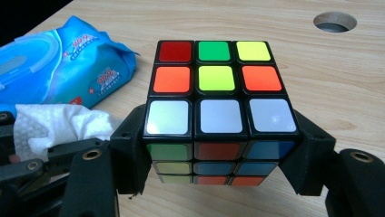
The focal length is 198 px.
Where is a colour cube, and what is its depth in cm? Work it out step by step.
Position in the image: (213, 90)
Edge pixels: (146, 112), (293, 112)
Span in the image = 293 − 146 = 147 px
Physical span ≈ 5.6 cm
Depth = focal length × physical span / span in the image = 198 × 5.6 / 147 = 7.5 cm
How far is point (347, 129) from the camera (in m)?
0.175
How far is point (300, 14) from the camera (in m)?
0.287
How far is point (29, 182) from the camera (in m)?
0.104
